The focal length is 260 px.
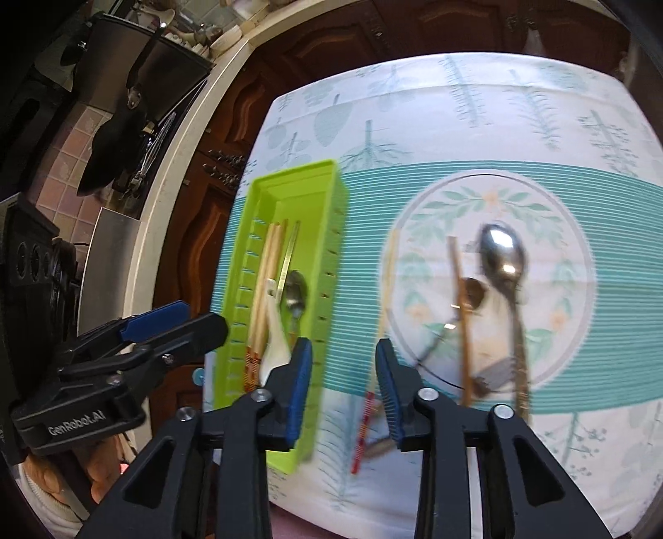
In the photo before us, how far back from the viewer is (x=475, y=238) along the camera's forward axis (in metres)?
0.196

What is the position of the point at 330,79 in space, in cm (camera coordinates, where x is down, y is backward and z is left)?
(-35.4, -33.4, 2.1)

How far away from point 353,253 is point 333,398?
5.54 inches

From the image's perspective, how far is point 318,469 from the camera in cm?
21.6

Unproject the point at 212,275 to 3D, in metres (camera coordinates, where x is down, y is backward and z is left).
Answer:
(-0.020, -0.460, 0.257)

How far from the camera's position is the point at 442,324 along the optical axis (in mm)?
197

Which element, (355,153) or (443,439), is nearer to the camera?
(443,439)

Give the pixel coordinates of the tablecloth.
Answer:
(538,125)

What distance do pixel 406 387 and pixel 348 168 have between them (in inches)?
10.00

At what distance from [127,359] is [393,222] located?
9.00 inches

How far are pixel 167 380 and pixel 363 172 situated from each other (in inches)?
18.23

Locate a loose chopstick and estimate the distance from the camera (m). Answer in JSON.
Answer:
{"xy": [383, 315], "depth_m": 0.221}

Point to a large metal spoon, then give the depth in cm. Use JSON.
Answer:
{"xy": [503, 257], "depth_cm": 17.4}

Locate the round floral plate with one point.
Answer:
[572,265]

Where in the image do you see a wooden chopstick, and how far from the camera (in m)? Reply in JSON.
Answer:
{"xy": [462, 315], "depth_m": 0.189}

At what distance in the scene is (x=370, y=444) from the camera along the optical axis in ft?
0.659

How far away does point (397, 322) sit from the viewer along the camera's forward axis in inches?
8.45

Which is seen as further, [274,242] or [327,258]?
[274,242]

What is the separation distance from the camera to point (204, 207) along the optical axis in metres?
0.432

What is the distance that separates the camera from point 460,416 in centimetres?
6.6

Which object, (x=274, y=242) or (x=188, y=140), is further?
(x=188, y=140)

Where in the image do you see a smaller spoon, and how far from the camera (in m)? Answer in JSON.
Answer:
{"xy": [475, 294], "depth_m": 0.184}

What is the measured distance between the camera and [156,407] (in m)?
0.333
